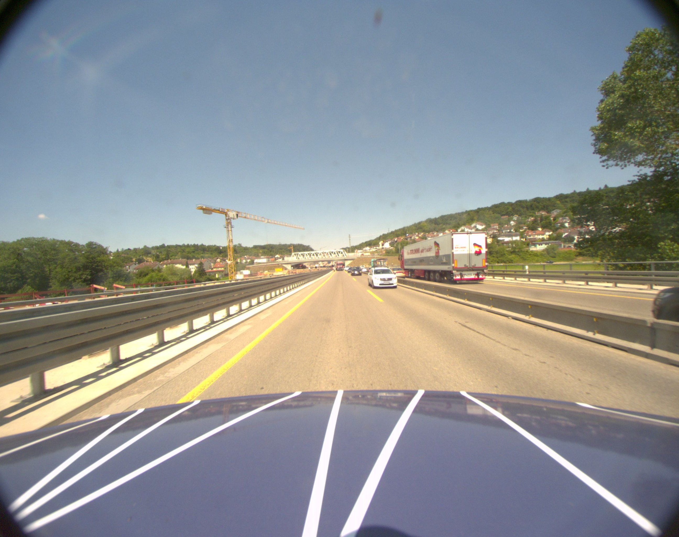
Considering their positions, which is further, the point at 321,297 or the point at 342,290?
the point at 342,290

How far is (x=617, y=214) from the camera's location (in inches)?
768

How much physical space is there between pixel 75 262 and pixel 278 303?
86.2 meters

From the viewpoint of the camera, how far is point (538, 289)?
14043 mm

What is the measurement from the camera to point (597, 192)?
20.7m

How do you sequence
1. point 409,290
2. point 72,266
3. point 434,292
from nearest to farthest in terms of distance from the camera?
point 434,292 → point 409,290 → point 72,266

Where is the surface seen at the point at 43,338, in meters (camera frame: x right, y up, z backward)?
(-3.55, -0.80, -2.85)

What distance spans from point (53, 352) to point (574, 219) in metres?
31.3

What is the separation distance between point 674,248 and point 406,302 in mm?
18655

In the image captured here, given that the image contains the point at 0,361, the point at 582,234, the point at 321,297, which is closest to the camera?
the point at 0,361

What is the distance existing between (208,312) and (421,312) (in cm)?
669

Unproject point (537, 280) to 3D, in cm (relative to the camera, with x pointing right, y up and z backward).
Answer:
(1493, -69, -1808)

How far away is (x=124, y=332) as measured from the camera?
3913 millimetres

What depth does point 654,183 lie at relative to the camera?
19414 millimetres

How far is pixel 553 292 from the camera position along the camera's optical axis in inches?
491

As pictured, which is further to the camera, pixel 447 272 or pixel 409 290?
pixel 447 272

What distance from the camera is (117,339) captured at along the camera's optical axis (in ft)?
12.4

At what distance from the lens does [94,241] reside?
70.6 m

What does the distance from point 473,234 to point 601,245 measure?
12487 mm

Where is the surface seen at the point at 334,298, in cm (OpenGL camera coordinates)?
(-33, -150, -1318)

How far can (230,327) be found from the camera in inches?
276

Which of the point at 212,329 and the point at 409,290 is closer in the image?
the point at 212,329

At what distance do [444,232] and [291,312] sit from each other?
47.1ft
